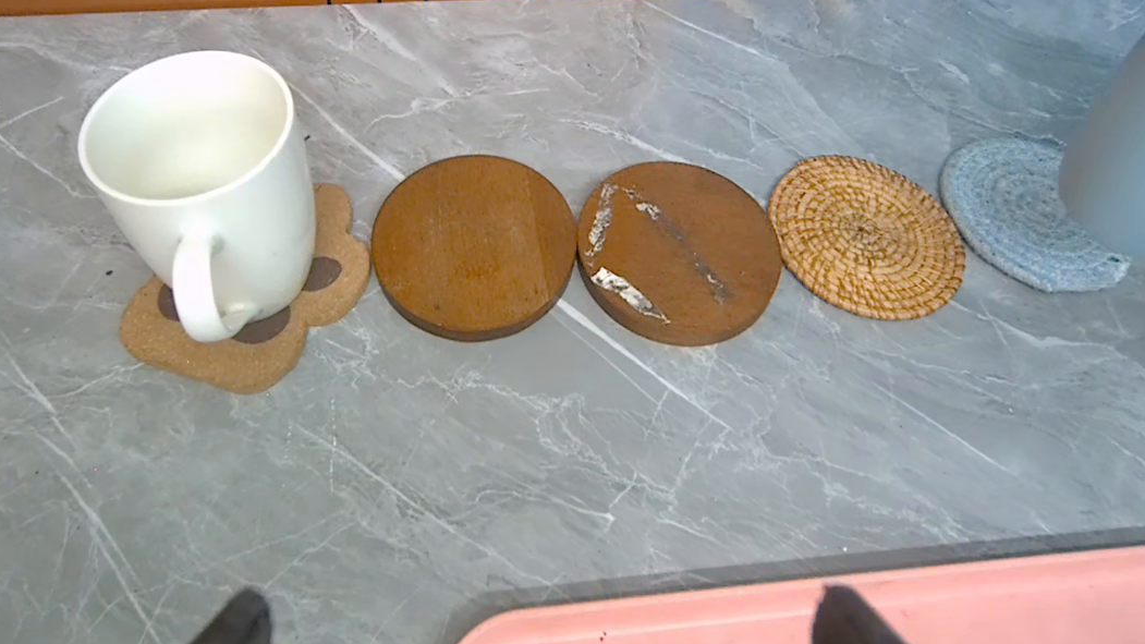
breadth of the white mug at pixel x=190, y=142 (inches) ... 3
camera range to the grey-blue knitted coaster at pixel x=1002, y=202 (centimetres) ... 43
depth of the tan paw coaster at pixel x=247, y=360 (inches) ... 14
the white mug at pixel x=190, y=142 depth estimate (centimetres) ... 33
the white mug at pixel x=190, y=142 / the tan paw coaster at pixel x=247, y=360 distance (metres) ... 0.10
